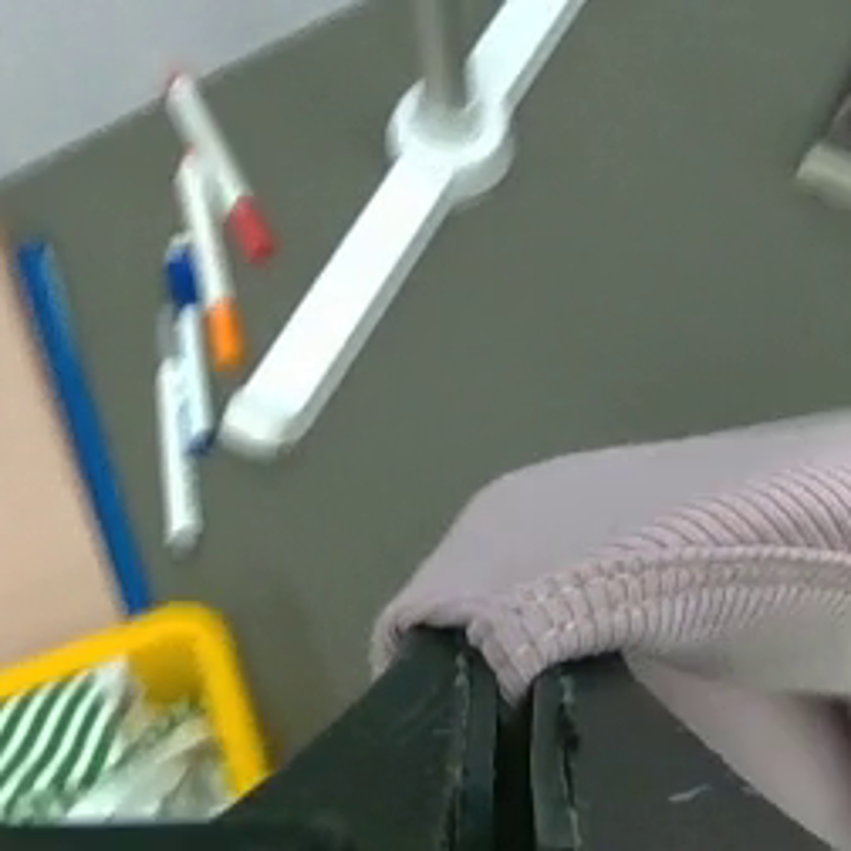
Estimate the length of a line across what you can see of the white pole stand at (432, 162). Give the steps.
Actual span ≈ 5.2 cm
Edge pixels: (390, 138), (484, 191)
Span in pixels = sqrt((484 - 390)^2 + (191 - 138)^2) = 108 px
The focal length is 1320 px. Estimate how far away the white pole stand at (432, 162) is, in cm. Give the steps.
Distance from the camera = focal length * actual span / span in pixels = 1320 * 5.2 / 108 = 63.6 cm
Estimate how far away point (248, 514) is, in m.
0.582
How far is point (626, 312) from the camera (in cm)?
61.6
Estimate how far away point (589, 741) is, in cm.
9.3
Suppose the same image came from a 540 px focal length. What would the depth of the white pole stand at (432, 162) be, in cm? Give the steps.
Distance from the camera = focal length * actual span / span in pixels = 540 * 5.2 / 108 = 26.0 cm
